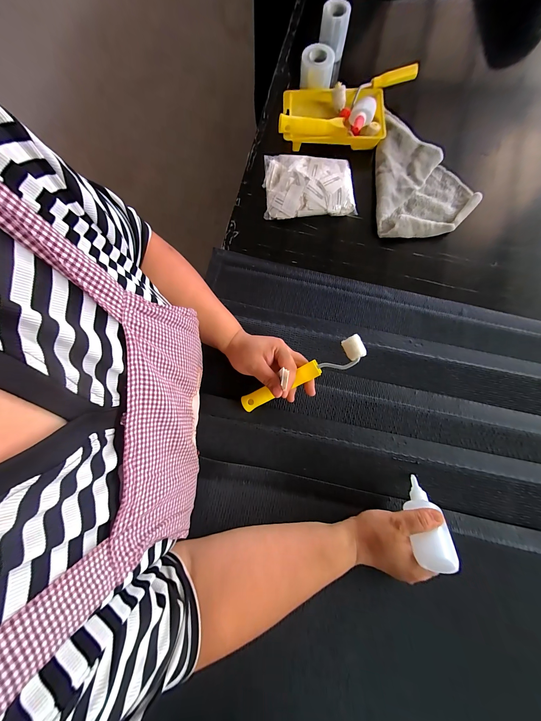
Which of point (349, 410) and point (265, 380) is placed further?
point (349, 410)

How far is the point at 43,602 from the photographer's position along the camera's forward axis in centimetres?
14.4

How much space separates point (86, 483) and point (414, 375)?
1.512 feet

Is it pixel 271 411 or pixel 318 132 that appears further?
pixel 318 132

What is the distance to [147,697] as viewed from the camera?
0.211 metres

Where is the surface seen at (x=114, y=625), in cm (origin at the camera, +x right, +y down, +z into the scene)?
(-11.8, 20.1, 18.5)

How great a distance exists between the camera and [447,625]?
34.1 centimetres

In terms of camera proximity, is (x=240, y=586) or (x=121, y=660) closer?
(x=121, y=660)

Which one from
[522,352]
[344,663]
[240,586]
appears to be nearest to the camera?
[240,586]

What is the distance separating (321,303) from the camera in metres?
0.458

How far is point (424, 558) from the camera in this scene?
289 millimetres

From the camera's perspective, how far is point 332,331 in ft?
1.451

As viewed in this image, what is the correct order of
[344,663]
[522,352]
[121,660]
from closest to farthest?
[121,660]
[344,663]
[522,352]

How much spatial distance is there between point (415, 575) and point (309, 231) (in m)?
0.564

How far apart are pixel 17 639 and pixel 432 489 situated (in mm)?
463

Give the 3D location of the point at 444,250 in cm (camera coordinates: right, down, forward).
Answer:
(34.2, -21.5, 47.8)

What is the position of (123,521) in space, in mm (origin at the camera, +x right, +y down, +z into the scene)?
(-116, 127, 192)

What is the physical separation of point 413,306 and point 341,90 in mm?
442

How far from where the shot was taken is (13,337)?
147 mm

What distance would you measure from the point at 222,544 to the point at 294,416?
0.199 m

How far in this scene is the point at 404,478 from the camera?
1.249 ft

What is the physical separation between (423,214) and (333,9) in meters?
0.446

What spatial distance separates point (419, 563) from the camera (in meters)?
0.292
